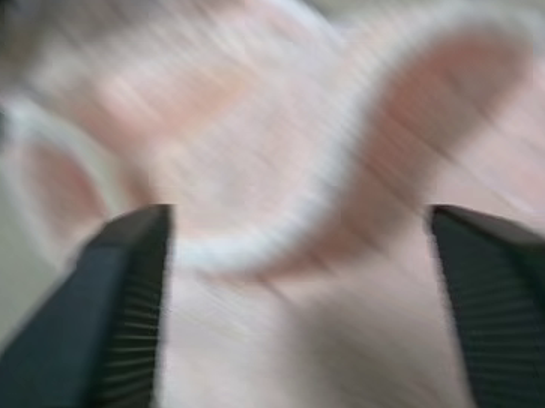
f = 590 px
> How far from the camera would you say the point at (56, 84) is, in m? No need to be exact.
0.21 meters
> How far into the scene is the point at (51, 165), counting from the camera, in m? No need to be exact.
0.18 meters
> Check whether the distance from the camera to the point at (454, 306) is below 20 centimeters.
yep
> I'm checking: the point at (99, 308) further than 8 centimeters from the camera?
nope
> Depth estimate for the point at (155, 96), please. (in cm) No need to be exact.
19 centimeters
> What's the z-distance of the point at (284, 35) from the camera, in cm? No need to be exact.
19 centimeters
